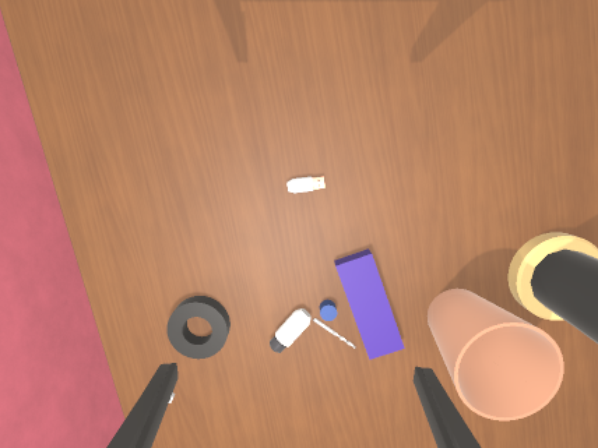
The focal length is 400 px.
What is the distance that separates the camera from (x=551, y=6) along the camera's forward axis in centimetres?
38.2

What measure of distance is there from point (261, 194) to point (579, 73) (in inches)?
12.96

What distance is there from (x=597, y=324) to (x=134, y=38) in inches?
18.59

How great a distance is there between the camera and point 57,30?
15.10 inches

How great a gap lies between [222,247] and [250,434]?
0.227 meters

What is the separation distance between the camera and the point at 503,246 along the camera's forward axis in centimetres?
42.7

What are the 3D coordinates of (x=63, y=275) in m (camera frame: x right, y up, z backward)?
(-0.515, -0.113, -0.864)

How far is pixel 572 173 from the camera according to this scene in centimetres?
41.2

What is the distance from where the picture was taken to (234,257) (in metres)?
0.429

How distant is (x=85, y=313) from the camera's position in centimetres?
92.0

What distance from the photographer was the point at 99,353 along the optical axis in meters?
0.946

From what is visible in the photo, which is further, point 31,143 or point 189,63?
point 31,143

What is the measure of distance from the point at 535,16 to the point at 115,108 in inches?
16.36

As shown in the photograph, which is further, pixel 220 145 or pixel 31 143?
pixel 31 143

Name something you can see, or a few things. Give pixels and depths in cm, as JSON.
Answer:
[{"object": "cup", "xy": [495, 360], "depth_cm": 39.8}, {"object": "block", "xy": [369, 303], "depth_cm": 41.8}, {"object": "cap", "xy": [327, 310], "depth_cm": 42.3}, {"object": "plug", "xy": [305, 184], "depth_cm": 40.4}]

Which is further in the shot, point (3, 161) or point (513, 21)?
point (3, 161)

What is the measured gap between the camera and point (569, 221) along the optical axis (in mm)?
422

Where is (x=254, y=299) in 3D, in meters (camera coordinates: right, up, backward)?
(-0.049, -0.082, -0.438)
